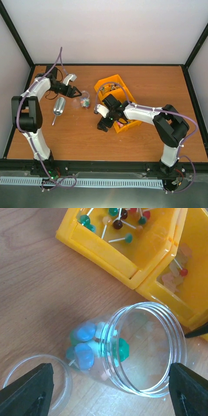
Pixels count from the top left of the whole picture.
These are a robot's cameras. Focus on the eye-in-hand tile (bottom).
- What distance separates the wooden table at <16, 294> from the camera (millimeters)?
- 187 millimeters
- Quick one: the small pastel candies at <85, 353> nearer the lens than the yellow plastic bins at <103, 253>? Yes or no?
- Yes
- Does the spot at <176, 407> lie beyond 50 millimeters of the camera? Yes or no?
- Yes
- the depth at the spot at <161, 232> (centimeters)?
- 22.2 centimeters
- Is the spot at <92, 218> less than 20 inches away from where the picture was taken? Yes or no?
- Yes
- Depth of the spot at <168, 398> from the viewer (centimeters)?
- 25.9 centimeters
